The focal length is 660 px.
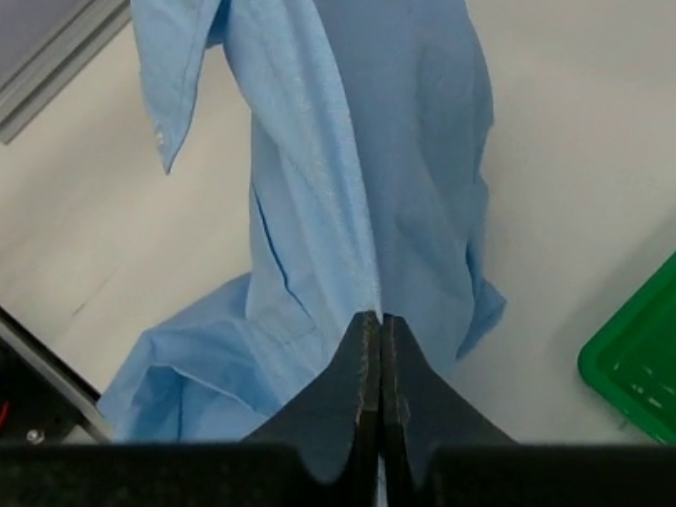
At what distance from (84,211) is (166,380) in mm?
241

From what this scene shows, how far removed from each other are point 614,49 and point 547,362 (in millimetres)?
323

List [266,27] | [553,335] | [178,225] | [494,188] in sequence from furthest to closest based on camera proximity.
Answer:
[178,225]
[494,188]
[553,335]
[266,27]

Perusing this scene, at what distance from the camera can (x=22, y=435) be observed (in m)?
0.577

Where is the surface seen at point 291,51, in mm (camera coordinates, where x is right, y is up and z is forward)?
(-12, 54, 175)

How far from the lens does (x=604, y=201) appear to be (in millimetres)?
544

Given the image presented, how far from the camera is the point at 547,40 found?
636mm

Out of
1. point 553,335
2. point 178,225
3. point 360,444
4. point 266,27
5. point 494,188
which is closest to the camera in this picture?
point 360,444

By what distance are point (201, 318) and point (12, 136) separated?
14.98 inches

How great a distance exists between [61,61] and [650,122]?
2.080ft

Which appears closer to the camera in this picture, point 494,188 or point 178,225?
point 494,188

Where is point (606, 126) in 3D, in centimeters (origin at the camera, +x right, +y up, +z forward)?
(24.4, 11.6, 57.6)

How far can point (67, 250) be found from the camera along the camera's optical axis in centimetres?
66.8

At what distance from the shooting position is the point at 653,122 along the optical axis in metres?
0.565

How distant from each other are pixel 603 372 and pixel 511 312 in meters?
0.089

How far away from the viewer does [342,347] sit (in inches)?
4.76

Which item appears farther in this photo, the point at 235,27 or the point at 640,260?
the point at 640,260

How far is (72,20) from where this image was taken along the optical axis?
77.7 centimetres

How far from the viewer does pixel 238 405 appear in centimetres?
51.4

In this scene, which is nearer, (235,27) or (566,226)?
(235,27)

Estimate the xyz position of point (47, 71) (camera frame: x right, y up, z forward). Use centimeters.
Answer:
(-32.6, 20.6, 75.8)

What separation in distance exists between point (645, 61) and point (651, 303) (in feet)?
0.891

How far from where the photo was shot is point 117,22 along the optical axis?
0.795 m
